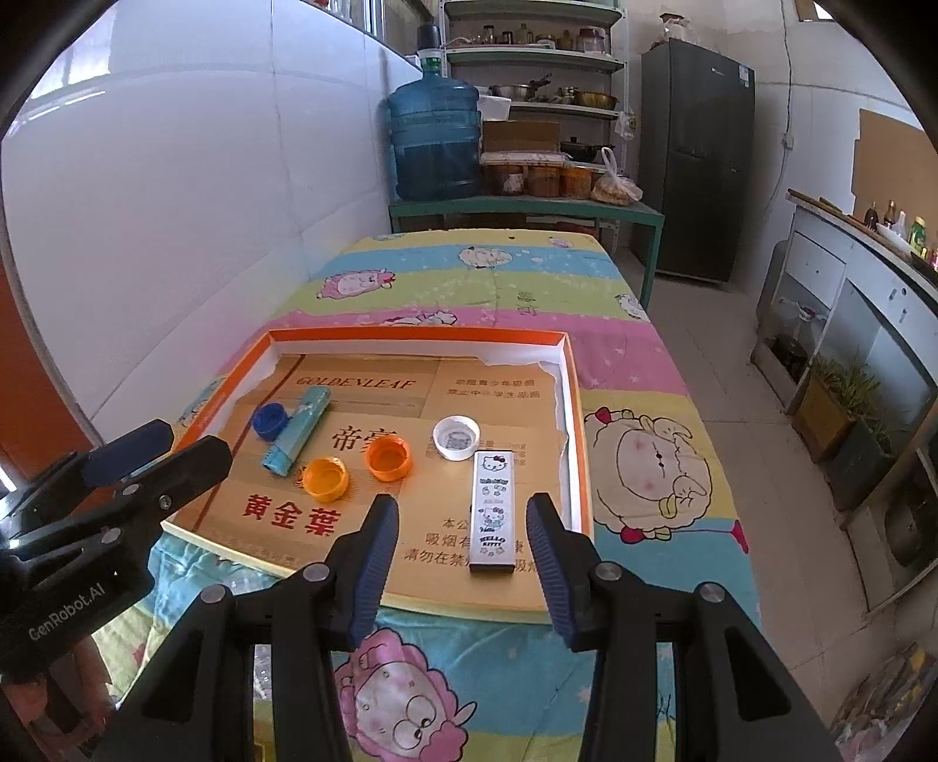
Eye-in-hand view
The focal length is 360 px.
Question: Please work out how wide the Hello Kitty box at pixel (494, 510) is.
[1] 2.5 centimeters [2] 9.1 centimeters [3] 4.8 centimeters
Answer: [1]

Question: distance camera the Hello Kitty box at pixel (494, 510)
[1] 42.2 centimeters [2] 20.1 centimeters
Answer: [2]

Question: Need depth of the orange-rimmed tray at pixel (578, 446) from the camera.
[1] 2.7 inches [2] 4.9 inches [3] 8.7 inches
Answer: [3]

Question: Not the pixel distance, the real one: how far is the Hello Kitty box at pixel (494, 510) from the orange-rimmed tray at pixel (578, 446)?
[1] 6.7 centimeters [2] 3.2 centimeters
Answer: [1]

